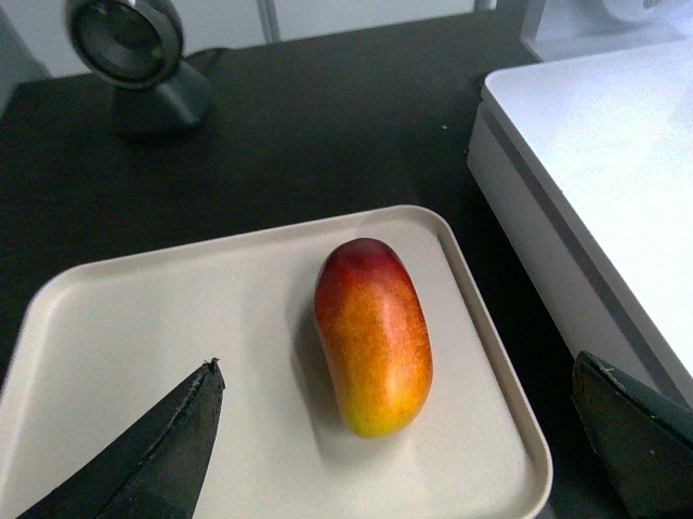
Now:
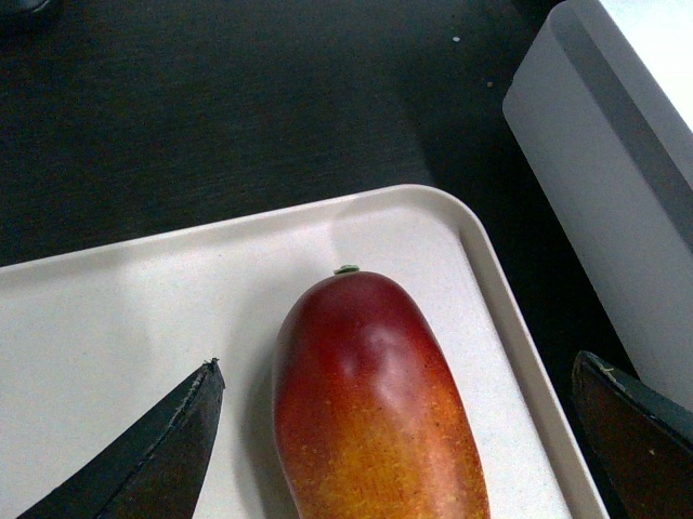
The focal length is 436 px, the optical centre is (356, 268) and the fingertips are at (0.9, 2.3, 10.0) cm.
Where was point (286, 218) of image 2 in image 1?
[328, 224]
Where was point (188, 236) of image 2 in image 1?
[268, 234]
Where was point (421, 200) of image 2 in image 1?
[414, 215]
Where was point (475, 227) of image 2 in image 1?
[447, 231]
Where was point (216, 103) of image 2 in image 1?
[290, 169]
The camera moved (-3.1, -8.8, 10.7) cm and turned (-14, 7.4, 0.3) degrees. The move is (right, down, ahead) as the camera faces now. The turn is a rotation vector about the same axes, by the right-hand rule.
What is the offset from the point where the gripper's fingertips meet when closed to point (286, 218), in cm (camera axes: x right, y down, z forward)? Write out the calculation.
Same point in image 1: (328, 224)
Lens distortion: small
With the camera's turn undone = (328, 224) rotated by (14, -7.4, -0.3) degrees = (267, 110)
Disparity in y = 110 - 218 = -108 px
Pixels from centre = 110 - 268 = -158 px
Depth = (focal length * move down - pixels from centre * move ahead) / disparity = (436 * (-8.8) - (-158) * 10.7) / (-108) = (-3836.8 - (-1690.6)) / (-108) = -2146.2 / (-108) = 19.9 cm
Right of the camera = (x - centre x) * depth / focal length = (286 - 356) * 19.9 / 436 = -3.2 cm
Down from the camera = (y - centre y) * depth / focal length = (218 - 268) * 19.9 / 436 = -2.3 cm
Offset = (right, down, depth) - fingertips = (-3.2, -2.3, 19.9) - (0.9, 2.3, 10.0) = (-4.1, -4.6, 9.9) cm
Between the fingers? no
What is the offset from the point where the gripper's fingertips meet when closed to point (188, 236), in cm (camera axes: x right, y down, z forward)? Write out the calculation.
Same point in image 1: (268, 234)
Lens distortion: small
With the camera's turn undone = (268, 234) rotated by (14, -7.4, -0.3) degrees = (200, 120)
Disparity in y = 120 - 236 = -116 px
Pixels from centre = 120 - 268 = -148 px
Depth = (focal length * move down - pixels from centre * move ahead) / disparity = (436 * (-8.8) - (-148) * 10.7) / (-116) = (-3836.8 - (-1583.6)) / (-116) = -2253.2 / (-116) = 19.4 cm
Right of the camera = (x - centre x) * depth / focal length = (188 - 356) * 19.4 / 436 = -7.5 cm
Down from the camera = (y - centre y) * depth / focal length = (236 - 268) * 19.4 / 436 = -1.4 cm
Offset = (right, down, depth) - fingertips = (-7.5, -1.4, 19.4) - (0.9, 2.3, 10.0) = (-8.4, -3.7, 9.4) cm
Between the fingers? no
